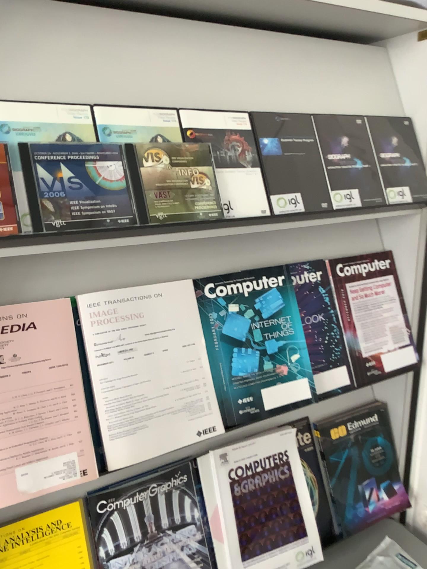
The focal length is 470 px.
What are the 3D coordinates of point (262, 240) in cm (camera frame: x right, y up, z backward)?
(10, 8, -96)

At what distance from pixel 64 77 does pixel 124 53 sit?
0.37ft

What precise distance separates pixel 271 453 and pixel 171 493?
0.78 feet

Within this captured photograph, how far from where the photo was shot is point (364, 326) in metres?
1.03

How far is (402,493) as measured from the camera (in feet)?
3.88

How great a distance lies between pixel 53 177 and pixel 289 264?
1.70 feet

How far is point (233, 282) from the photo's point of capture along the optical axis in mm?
895

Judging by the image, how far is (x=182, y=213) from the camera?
2.33 ft

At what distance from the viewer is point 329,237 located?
1045mm

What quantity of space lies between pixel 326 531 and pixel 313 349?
477 millimetres

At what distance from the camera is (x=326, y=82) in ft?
3.09

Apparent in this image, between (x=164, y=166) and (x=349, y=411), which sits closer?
(x=164, y=166)

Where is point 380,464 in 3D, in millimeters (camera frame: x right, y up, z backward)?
(406, -452, -1144)

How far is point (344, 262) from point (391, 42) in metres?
0.48

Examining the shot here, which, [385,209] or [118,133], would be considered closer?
[118,133]

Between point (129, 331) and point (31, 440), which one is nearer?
point (31, 440)

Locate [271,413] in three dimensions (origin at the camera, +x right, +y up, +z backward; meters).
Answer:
(0.11, -0.26, -0.89)

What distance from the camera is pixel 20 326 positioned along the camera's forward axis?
70cm

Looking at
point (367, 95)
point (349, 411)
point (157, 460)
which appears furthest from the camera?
point (349, 411)

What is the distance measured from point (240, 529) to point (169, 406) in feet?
1.18

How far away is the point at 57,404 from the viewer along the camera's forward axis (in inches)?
27.8

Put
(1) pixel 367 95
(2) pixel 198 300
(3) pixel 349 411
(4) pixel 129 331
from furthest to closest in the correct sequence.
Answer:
(3) pixel 349 411
(1) pixel 367 95
(2) pixel 198 300
(4) pixel 129 331

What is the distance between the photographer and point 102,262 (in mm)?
812
